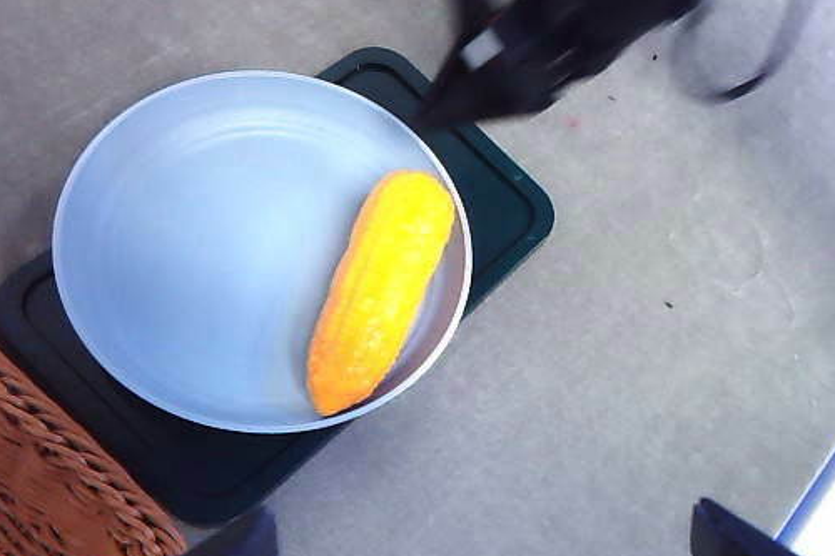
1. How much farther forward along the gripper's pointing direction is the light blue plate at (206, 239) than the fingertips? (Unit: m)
0.289 metres
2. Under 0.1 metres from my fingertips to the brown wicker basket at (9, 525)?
no
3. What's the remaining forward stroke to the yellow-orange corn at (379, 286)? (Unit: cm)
24.2 centimetres
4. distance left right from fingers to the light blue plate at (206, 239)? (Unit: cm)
14.9 centimetres to the left
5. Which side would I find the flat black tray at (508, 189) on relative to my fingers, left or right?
right
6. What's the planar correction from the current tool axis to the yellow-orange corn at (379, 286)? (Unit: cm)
5.2 centimetres to the left and 3.1 centimetres down
